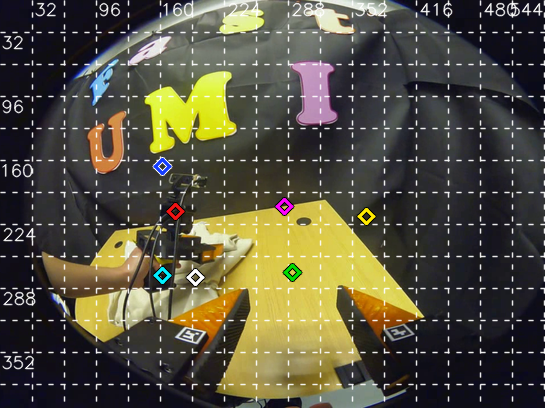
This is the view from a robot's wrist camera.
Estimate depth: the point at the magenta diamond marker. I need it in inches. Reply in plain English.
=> Judging by eye, the point at the magenta diamond marker is 31.5 inches from the camera.
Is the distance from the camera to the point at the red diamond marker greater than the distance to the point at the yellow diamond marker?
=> No
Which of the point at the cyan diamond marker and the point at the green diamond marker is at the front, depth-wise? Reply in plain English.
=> Of the point at the cyan diamond marker and the point at the green diamond marker, the lower depth value goes to the point at the cyan diamond marker.
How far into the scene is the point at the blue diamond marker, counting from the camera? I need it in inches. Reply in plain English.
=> The distance between the lens and the point at the blue diamond marker is 25.6 inches.
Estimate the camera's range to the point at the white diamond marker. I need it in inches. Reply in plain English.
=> The point at the white diamond marker sits 15.9 inches from the camera.
